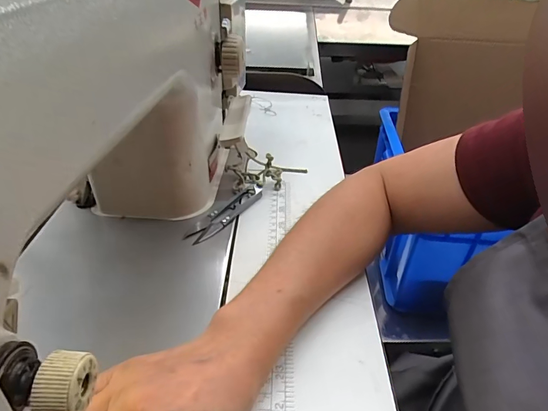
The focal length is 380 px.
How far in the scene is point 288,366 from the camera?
26.2cm

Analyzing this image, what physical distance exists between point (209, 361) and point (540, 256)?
0.199 metres

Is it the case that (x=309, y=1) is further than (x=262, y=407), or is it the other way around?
(x=309, y=1)

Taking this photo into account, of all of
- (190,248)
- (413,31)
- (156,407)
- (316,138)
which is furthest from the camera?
(413,31)

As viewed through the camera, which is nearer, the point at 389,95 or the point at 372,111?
the point at 372,111

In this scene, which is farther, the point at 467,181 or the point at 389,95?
the point at 389,95

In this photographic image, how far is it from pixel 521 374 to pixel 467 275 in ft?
0.227

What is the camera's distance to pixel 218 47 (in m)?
0.372

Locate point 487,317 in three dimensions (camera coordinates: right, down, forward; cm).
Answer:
(12.5, 6.6, 22.0)

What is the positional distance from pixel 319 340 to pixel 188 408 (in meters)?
0.115

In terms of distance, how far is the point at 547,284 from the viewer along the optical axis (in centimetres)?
20.4

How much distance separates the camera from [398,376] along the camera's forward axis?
15.98 inches

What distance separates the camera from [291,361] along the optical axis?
26.3 centimetres

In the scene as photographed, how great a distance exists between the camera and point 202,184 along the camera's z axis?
391 mm

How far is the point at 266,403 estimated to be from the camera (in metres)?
0.241

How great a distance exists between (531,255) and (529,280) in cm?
1.5

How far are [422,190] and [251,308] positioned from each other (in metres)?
0.164

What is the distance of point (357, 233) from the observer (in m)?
0.304

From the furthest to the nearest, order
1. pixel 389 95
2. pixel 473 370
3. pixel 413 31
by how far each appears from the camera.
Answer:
pixel 389 95, pixel 413 31, pixel 473 370

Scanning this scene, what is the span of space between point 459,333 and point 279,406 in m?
0.123

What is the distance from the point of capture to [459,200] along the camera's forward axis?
28.7cm

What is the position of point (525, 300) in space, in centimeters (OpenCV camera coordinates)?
(14.3, 5.4, 21.2)

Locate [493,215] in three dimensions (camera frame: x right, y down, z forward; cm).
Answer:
(16.5, 0.7, 28.1)
